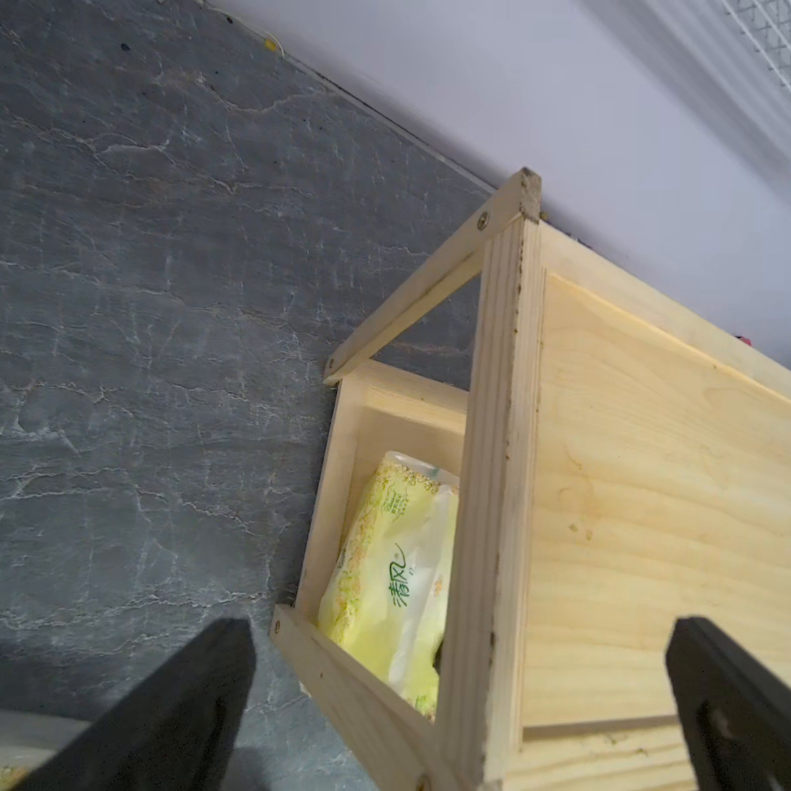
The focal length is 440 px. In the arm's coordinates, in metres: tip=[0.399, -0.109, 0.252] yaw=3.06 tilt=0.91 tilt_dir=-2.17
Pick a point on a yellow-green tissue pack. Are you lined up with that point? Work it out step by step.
Yellow-green tissue pack: pixel (383, 605)
Going straight down, the gripper lands at: (256, 570)
Error right in the image ≈ 0.055 m
Error up in the image ≈ -0.016 m
Image right, in the arm's axes = (cos(yaw), sin(yaw)) = (cos(3.06), sin(3.06)) = (-0.997, 0.082)
Image up, in the arm's axes = (-sin(yaw), cos(yaw)) = (-0.082, -0.997)
Move = error right × image right + error up × image up = 0.055 × (-0.997, 0.082) + (-0.016) × (-0.082, -0.997) = (-0.054, 0.020) m
Target = tip + move = (0.399, -0.109) + (-0.054, 0.020) = (0.345, -0.089) m
Length of the move = √((-0.054)² + 0.020²) = 0.058 m
Lined up (within 0.02 m)? 0.058 ≥ 0.02, so no
